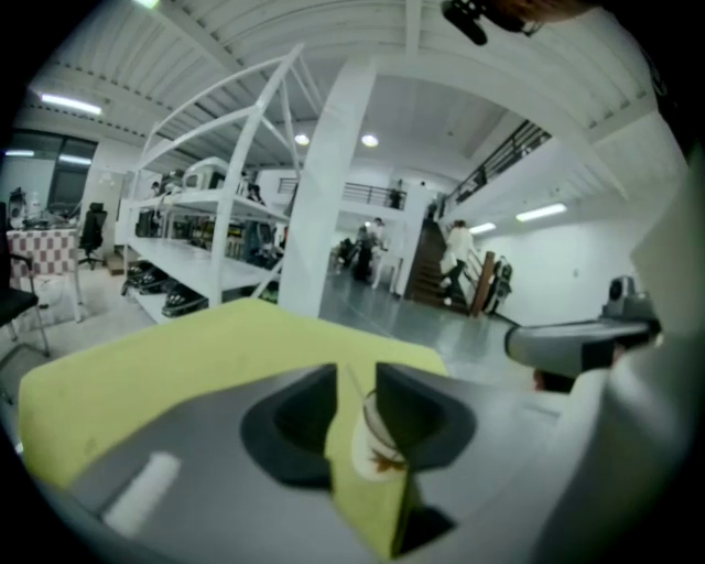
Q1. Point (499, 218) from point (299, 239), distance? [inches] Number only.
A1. 194.6

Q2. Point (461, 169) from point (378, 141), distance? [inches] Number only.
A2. 126.9

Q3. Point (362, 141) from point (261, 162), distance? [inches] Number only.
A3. 229.5

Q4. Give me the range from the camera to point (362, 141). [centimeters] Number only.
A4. 493.2

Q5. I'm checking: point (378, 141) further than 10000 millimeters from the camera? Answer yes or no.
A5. No

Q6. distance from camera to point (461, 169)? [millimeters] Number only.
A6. 4822

